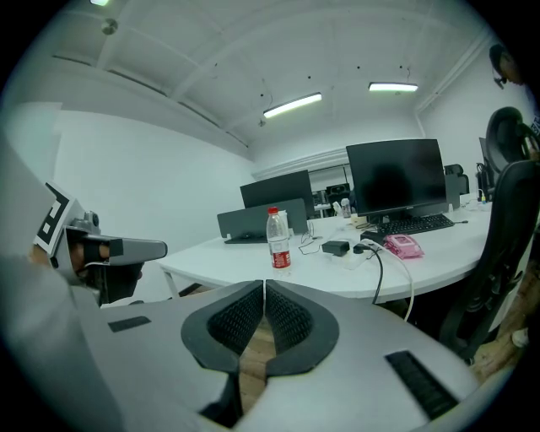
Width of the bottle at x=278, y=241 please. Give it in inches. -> approximately 2.7 in
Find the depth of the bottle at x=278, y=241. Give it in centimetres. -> approximately 37.7 cm
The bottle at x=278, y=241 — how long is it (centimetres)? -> approximately 19.6 cm
